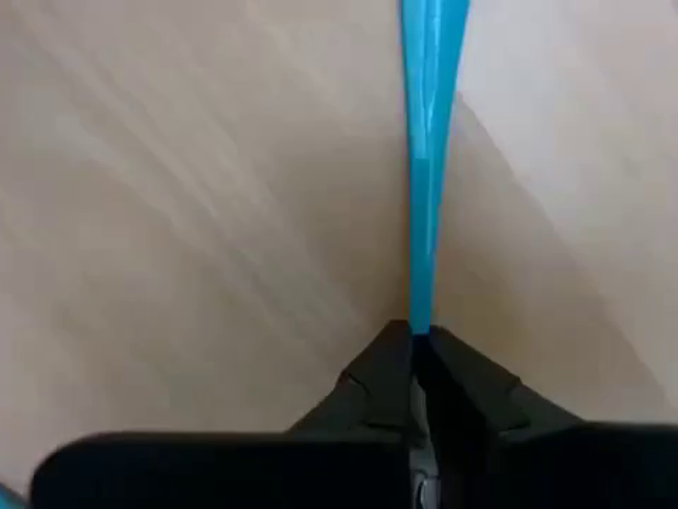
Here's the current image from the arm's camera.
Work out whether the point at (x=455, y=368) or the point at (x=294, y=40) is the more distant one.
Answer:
the point at (x=294, y=40)
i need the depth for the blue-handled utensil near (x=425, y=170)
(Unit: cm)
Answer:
about 9.8 cm
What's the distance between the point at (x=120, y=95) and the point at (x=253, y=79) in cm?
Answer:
about 3.0 cm
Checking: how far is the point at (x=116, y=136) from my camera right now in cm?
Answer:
about 10.8 cm
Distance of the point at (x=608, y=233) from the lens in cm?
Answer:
about 10.0 cm
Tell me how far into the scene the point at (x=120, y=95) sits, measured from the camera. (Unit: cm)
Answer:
about 10.7 cm
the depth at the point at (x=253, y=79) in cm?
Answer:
about 10.3 cm
